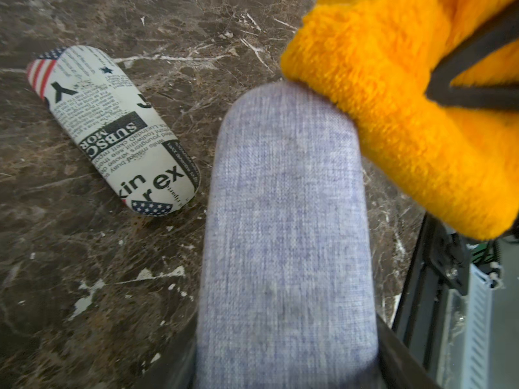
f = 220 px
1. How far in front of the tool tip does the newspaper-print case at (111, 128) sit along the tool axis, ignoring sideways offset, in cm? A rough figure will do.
I'd say 10 centimeters.
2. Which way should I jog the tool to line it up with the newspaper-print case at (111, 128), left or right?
That's left.
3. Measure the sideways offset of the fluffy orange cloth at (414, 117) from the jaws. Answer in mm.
Best guess: 50 millimeters to the right.
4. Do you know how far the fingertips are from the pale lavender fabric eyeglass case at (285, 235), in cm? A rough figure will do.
About 4 centimeters.
